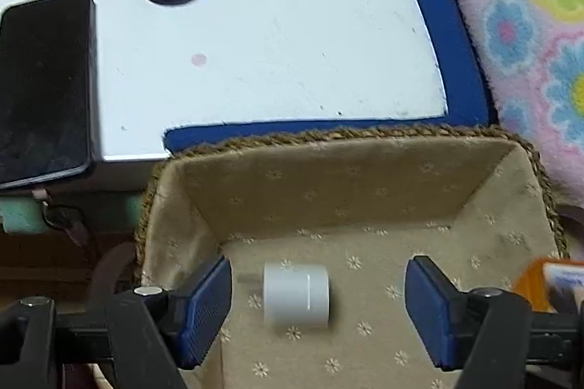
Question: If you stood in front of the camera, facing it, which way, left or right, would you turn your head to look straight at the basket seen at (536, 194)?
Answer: left

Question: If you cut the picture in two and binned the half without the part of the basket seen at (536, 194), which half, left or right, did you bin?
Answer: left

